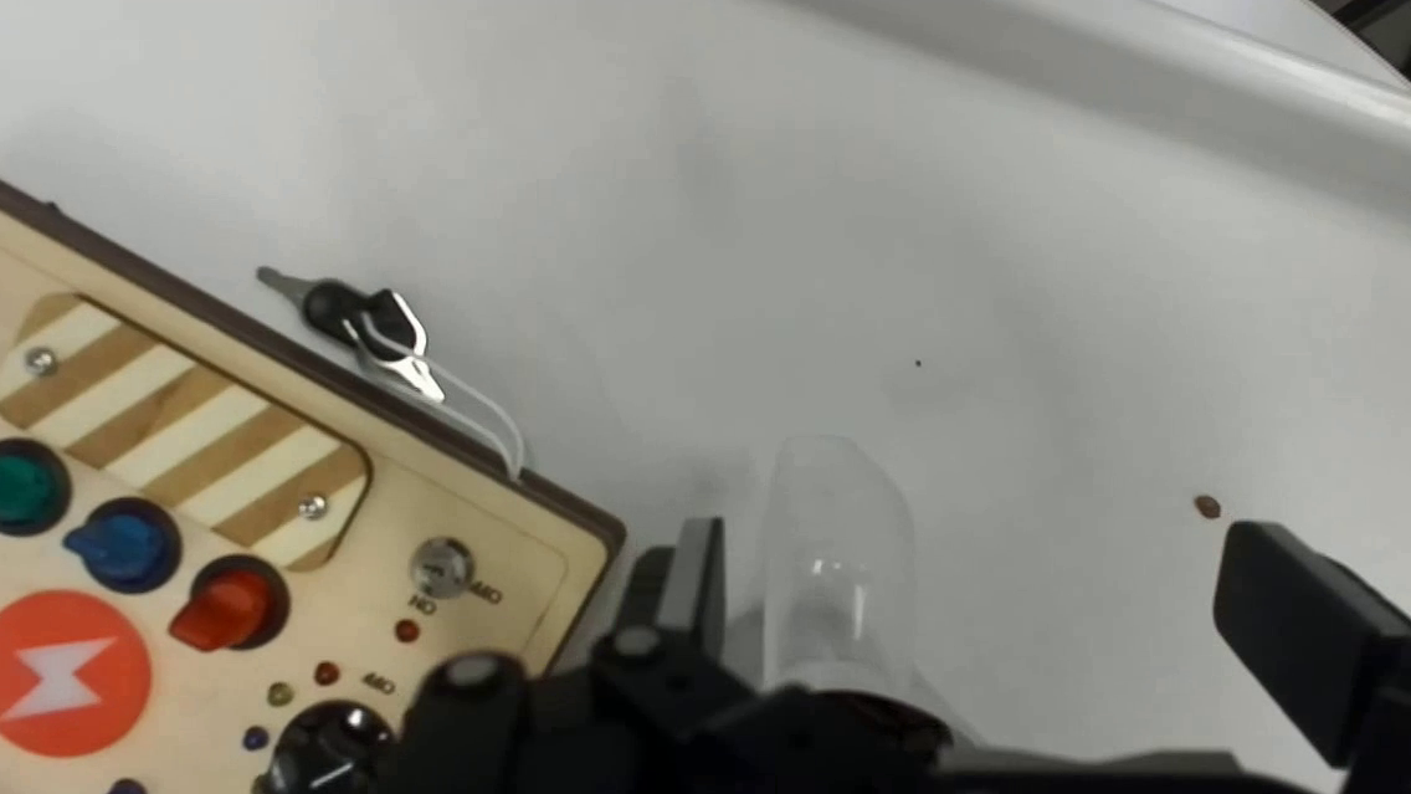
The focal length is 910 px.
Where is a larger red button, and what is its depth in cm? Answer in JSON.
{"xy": [75, 654], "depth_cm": 21.0}
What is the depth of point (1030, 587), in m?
0.252
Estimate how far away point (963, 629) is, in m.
0.252
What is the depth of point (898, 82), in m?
0.241
